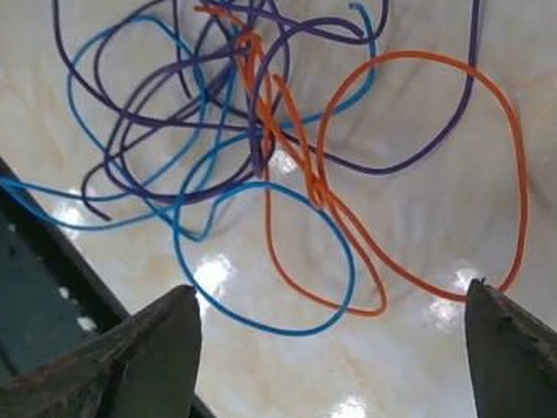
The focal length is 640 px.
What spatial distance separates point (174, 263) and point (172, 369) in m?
0.142

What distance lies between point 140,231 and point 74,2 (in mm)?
99

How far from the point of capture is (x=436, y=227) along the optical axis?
19.7 centimetres

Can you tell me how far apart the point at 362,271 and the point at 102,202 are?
127 mm

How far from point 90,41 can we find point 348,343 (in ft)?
0.533

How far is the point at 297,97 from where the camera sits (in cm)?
22.0

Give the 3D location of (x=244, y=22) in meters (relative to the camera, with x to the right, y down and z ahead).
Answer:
(-0.011, -0.065, 0.227)

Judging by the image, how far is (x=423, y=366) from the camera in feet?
0.675

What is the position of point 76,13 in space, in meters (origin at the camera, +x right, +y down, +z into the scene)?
(-0.083, -0.081, 0.278)

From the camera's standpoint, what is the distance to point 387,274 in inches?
8.22

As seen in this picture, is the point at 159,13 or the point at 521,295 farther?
the point at 159,13

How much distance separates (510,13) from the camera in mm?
175

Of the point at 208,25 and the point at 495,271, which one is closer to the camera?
the point at 495,271

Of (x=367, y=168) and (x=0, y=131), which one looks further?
(x=0, y=131)

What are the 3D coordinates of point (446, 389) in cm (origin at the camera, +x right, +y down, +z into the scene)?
(5.4, 5.8, 20.2)

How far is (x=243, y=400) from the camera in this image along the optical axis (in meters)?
0.254

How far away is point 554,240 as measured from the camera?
17.6cm

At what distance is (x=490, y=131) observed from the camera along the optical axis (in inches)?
7.19

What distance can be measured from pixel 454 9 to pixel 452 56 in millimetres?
14

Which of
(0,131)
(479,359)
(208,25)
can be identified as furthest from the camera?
(0,131)

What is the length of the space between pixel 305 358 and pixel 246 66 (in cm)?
10.6

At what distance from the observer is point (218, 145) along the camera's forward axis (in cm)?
24.3

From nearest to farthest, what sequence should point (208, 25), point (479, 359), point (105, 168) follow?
point (479, 359) → point (208, 25) → point (105, 168)
